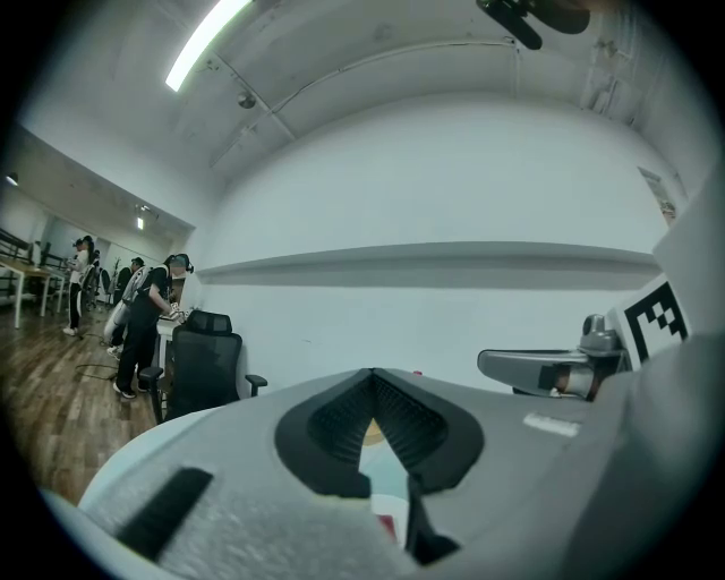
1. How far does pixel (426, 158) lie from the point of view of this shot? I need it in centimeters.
Approximately 80 cm.
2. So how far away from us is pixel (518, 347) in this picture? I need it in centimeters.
Approximately 58 cm.
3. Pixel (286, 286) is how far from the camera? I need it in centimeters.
Approximately 118 cm.
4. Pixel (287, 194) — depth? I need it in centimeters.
Approximately 124 cm.
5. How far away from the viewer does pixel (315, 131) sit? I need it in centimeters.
Approximately 144 cm.
